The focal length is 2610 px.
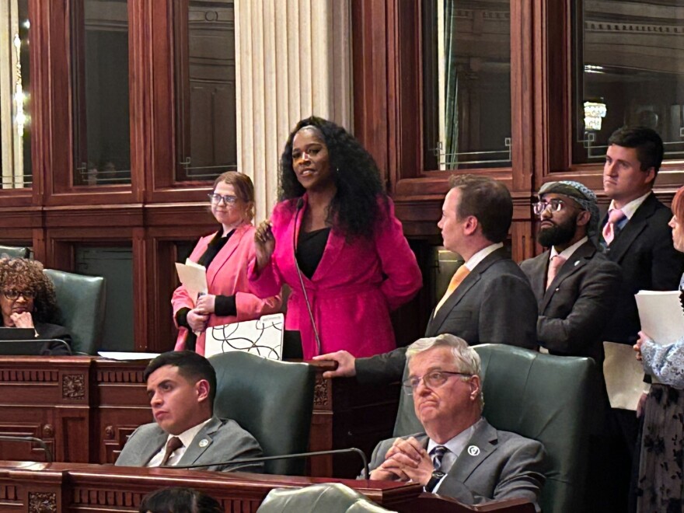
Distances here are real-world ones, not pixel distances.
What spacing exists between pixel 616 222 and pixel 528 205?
193 centimetres

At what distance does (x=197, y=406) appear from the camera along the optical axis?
24.4 ft

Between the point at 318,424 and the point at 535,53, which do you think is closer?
the point at 318,424

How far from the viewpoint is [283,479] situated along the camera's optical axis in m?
5.96

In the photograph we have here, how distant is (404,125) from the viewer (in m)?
11.6

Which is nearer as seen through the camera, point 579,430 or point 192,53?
point 579,430

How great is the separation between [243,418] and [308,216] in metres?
1.99

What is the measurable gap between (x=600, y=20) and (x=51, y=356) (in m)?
2.67

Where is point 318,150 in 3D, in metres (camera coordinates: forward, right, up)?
(9.34, -0.08, 0.38)

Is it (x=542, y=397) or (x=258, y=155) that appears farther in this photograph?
(x=258, y=155)

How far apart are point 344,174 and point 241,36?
2.95 metres

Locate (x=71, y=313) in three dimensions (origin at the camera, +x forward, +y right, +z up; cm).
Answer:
(1140, -118, -25)

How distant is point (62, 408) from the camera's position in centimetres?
973

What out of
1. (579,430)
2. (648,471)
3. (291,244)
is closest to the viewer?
(579,430)

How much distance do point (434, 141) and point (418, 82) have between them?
27 centimetres

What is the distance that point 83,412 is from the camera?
969 cm

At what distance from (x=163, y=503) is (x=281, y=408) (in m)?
2.35

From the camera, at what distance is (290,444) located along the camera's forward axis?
7.31m

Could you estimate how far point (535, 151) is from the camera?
35.2ft

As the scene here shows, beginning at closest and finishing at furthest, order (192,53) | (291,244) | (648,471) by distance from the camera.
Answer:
(648,471) → (291,244) → (192,53)

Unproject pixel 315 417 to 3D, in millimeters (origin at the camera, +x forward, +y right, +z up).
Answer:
(8781, -90, -540)

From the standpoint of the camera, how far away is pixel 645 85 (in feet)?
34.3

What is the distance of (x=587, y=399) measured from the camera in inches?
260
